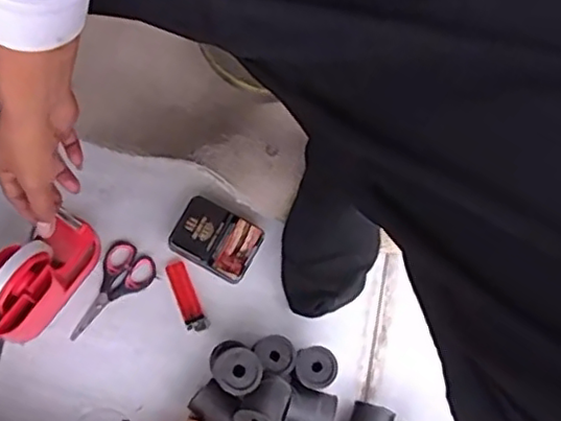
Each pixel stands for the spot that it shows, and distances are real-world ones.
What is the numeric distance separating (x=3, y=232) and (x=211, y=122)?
0.271 meters

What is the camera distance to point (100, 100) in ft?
2.546

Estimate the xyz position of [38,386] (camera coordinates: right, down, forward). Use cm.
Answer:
(-26.2, 18.9, 67.2)

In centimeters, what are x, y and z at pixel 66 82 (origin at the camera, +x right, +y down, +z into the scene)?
(-17.7, -10.6, 52.7)

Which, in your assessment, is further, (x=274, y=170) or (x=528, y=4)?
(x=274, y=170)

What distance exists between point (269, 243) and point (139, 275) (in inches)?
5.91

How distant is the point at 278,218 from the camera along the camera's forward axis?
73.1cm

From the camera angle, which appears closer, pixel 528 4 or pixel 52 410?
pixel 528 4

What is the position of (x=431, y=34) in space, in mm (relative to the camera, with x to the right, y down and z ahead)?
(89, -105, 407)

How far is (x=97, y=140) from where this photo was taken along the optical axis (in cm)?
73.3

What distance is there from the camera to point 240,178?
70.4cm

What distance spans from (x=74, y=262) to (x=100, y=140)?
14.6 centimetres

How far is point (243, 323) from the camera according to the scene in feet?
2.346

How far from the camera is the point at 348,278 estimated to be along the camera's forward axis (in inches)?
28.38

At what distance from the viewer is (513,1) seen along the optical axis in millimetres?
400

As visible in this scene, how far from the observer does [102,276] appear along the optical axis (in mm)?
709

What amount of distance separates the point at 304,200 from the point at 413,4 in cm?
32.6

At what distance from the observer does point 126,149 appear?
721 mm

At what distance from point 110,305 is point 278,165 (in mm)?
241

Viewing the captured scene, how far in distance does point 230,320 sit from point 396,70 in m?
0.384
